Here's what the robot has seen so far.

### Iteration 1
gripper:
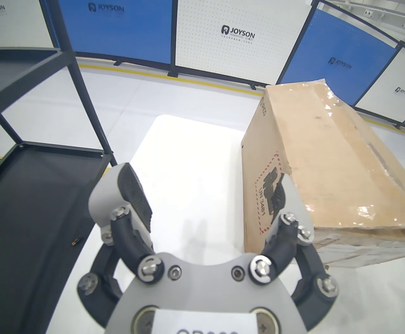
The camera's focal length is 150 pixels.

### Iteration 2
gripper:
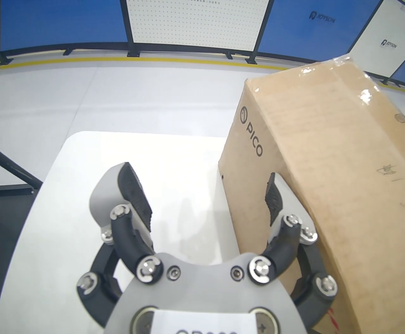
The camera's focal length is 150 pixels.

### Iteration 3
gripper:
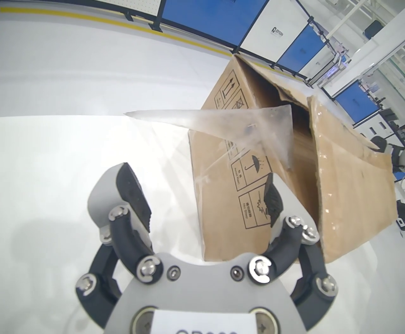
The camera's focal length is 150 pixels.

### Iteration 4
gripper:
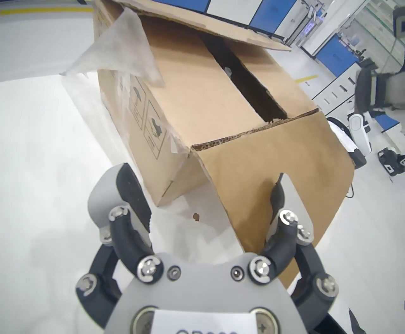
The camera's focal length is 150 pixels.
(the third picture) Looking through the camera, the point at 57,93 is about 0.81m away.
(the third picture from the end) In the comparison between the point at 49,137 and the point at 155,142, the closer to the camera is the point at 155,142.
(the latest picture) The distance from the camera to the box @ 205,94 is 0.14m.
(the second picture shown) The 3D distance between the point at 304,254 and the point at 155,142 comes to 0.29m.
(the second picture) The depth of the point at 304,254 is 0.08m.
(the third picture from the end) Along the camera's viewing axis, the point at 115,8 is 1.34m out.
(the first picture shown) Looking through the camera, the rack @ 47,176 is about 0.48m away.
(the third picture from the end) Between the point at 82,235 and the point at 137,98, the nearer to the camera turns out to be the point at 82,235.
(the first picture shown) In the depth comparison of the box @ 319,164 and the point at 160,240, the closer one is the box @ 319,164.
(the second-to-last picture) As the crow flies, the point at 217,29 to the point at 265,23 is 0.92m.
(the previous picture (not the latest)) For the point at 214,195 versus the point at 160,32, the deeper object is the point at 160,32.
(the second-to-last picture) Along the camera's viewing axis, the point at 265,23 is 2.32m out.
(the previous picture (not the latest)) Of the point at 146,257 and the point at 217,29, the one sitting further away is the point at 217,29.
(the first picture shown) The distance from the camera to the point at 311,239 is 0.08m.
